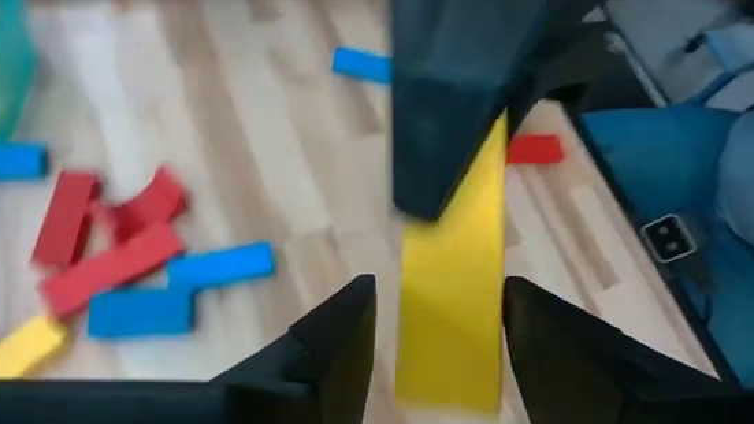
### In image terms, is the blue block at pixel <214, 268> left of the end effector? Answer yes or no.
Yes.

### In image terms, is the red block at pixel <62, 238> left of the end effector? Answer yes or no.
Yes.

### Up or down in my own frame, to aim at the yellow block at pixel <448, 363>?
Down.

### How deep is the red block at pixel <62, 238> relative to the fingertips, in the gripper's pointing direction?
About 18.5 centimeters.

### From the fingertips, how far forward (along the gripper axis) is the blue block at pixel <214, 268>?
About 19.8 centimeters.

